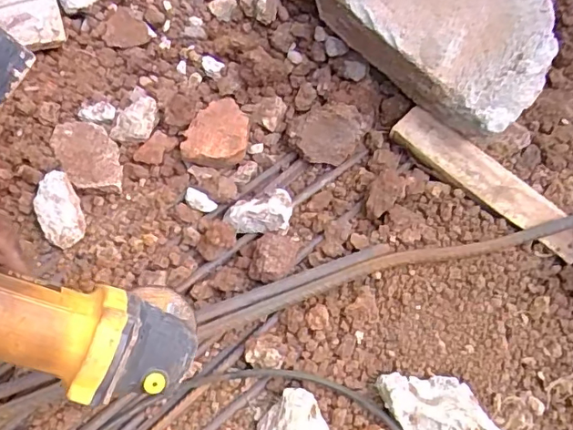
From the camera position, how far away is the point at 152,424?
50.4 cm

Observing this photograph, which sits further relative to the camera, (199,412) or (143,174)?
(143,174)

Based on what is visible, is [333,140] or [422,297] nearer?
[422,297]

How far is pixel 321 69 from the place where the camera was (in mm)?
649

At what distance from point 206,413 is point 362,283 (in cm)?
20.9

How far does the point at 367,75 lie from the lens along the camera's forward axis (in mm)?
649

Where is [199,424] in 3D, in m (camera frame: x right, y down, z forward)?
(-0.086, 0.209, 0.505)

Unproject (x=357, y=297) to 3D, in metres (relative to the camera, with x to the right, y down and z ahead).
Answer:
(0.075, 0.087, 0.546)

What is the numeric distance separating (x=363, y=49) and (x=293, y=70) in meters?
0.091

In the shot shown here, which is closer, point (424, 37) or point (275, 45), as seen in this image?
point (424, 37)

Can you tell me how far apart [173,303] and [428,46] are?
383 mm

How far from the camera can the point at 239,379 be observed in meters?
0.514

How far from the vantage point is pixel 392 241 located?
0.578m

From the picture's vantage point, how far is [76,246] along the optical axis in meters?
0.561

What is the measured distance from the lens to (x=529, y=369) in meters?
0.535

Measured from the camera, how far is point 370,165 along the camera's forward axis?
2.100 ft

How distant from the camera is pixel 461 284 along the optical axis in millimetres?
563

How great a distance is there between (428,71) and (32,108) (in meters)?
0.470

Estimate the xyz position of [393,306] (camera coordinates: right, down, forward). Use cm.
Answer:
(11.4, 9.7, 54.8)

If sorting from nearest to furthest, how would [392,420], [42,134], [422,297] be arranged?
[392,420] < [422,297] < [42,134]

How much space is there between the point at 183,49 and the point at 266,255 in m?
0.299

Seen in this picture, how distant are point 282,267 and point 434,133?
0.254 meters

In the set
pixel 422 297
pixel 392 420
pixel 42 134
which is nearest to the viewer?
pixel 392 420
